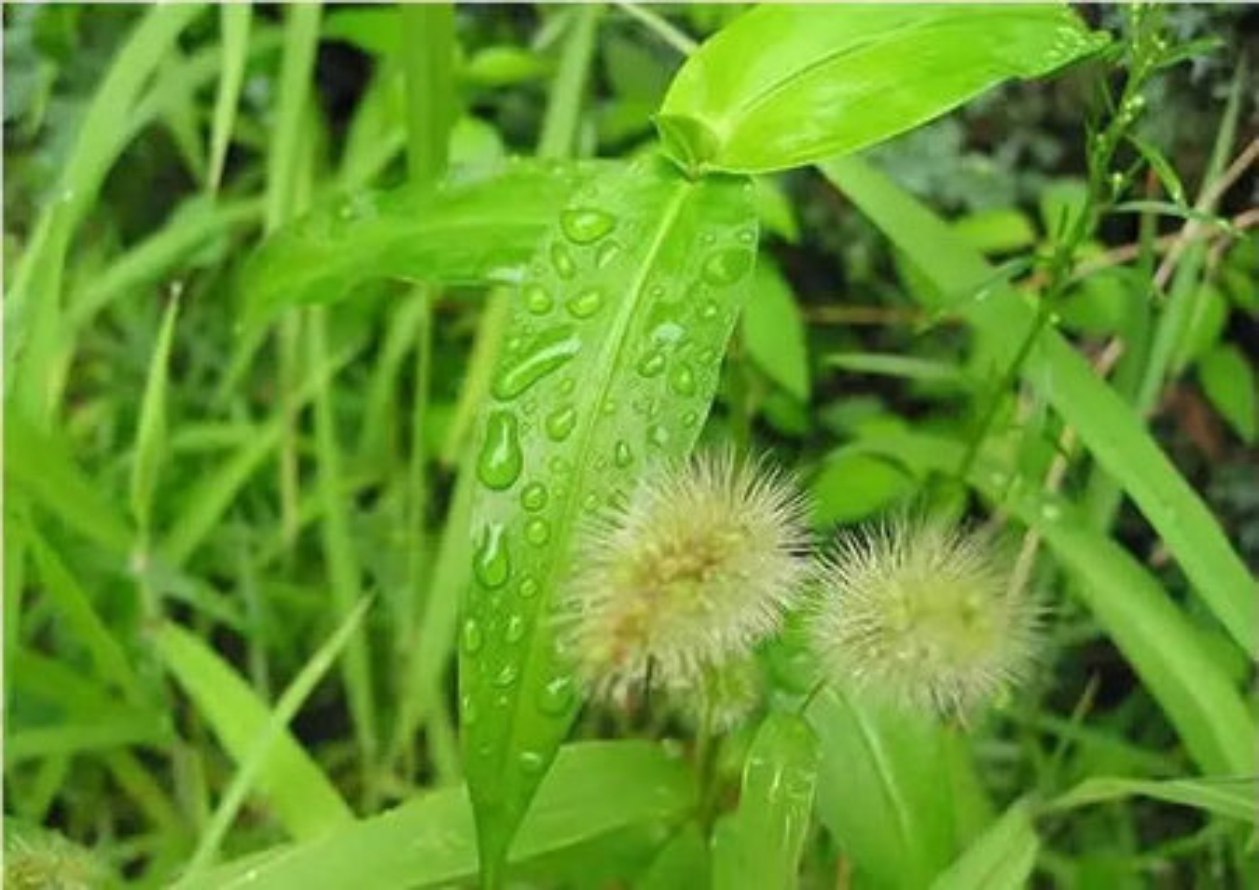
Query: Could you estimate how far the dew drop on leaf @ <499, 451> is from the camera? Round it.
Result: 35cm
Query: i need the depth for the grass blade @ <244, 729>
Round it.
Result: 44cm
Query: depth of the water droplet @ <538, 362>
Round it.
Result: 36cm
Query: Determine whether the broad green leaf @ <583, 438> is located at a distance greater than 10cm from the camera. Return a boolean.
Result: True
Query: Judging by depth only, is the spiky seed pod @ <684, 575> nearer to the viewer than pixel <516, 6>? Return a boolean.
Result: True
